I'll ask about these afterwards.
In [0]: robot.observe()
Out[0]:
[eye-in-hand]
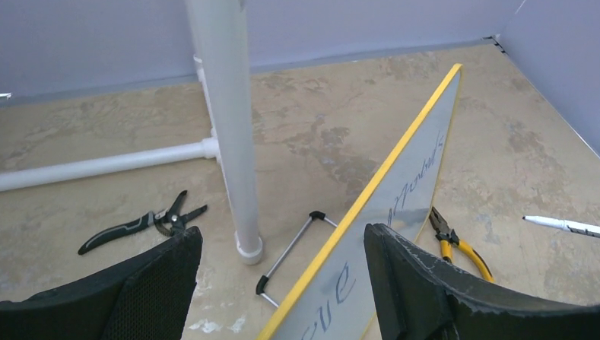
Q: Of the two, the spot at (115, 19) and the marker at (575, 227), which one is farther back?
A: spot at (115, 19)
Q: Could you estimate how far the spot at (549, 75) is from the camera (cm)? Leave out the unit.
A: 77.9
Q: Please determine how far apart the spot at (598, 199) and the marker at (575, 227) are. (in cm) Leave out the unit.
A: 46.5
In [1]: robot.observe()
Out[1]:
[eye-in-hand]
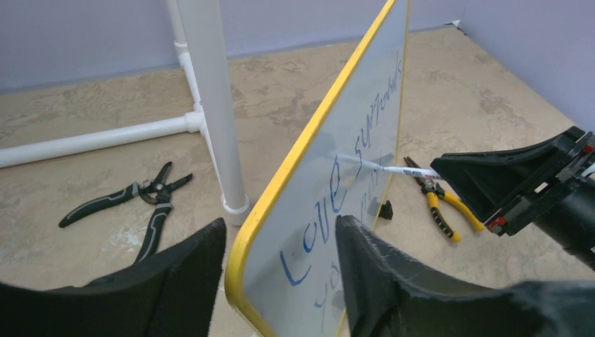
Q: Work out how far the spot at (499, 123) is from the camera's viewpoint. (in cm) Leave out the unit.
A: 62.1
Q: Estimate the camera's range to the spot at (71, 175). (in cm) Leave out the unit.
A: 43.9
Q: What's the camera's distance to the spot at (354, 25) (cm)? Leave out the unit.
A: 75.7
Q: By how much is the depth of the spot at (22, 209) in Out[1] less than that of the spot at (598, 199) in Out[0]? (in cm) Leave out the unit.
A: 20.1
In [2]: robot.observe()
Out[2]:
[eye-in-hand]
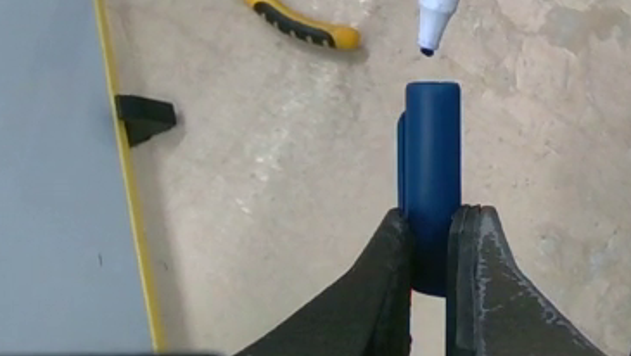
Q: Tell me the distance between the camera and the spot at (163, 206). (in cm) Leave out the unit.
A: 39.9
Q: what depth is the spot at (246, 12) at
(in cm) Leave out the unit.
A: 41.9
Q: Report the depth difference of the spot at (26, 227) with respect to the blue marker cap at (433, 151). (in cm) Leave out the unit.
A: 18.3
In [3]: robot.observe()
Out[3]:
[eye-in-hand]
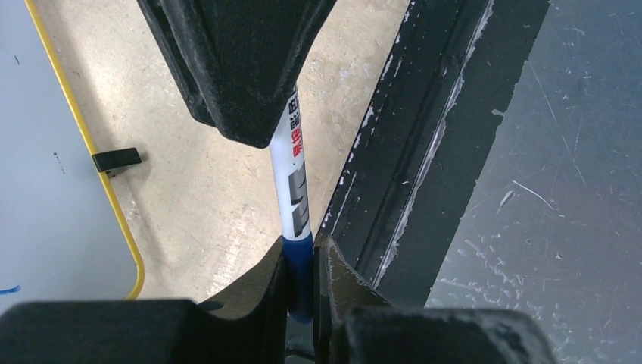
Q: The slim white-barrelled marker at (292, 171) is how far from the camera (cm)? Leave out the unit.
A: 10.0
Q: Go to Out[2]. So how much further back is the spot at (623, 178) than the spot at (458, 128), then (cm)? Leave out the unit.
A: 20.0
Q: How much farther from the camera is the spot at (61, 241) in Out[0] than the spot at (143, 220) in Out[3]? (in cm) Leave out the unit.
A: 19.2
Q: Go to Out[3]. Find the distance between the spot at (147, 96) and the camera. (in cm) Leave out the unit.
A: 25.5
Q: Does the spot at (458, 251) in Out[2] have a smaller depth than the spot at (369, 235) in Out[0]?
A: yes
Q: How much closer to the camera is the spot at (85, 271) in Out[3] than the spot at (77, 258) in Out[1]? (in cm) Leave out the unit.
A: 17.0
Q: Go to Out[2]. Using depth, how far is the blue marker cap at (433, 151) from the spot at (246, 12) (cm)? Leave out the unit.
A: 29.6
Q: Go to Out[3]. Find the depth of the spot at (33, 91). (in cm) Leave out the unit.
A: 20.8
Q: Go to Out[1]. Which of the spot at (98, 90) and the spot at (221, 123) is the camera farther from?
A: spot at (98, 90)
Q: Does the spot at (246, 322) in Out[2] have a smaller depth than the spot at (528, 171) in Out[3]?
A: no
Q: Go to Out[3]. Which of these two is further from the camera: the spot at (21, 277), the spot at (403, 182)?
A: spot at (403, 182)
